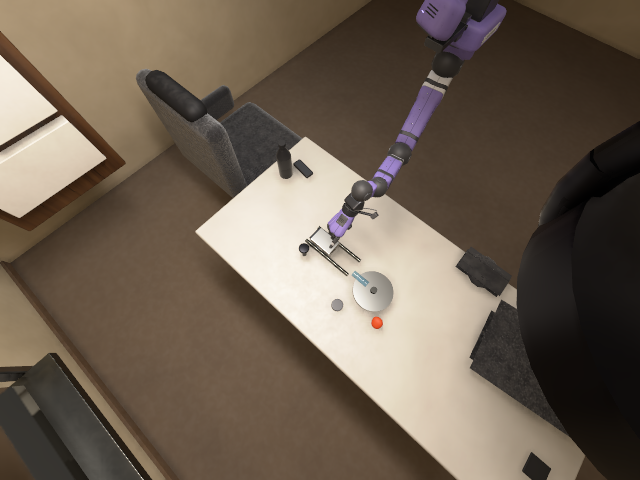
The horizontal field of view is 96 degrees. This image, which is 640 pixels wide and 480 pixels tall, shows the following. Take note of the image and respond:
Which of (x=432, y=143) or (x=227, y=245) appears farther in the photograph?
(x=432, y=143)

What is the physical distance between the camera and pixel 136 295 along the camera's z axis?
206.5 centimetres

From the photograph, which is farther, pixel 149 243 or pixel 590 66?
pixel 590 66

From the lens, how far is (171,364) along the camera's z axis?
190.1 centimetres

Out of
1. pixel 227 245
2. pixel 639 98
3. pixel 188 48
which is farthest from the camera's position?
pixel 639 98

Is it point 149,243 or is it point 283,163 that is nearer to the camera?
point 283,163

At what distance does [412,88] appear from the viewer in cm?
290.8

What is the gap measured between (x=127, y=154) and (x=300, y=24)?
2034mm

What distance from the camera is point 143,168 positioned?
247.2cm

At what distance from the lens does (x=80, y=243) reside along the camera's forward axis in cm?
220.3

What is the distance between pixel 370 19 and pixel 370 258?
3.274m

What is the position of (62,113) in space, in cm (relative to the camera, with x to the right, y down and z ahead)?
(-108.9, -53.5, 121.9)

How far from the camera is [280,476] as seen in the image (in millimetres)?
1690

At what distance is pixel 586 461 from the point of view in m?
1.753

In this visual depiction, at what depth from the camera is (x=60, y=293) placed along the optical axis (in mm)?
2058

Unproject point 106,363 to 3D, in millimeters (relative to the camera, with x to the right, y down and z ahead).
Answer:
(-1403, 811, 1894)

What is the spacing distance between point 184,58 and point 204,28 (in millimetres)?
262

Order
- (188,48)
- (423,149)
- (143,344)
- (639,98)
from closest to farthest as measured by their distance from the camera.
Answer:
(143,344), (188,48), (423,149), (639,98)

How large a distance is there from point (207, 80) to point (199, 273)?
162.2 cm

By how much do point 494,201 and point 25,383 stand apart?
3.055m

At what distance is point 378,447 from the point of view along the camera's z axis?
175.5cm

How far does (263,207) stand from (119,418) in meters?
1.562

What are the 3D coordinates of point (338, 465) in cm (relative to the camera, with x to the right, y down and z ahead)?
(11.0, 134.3, 171.7)
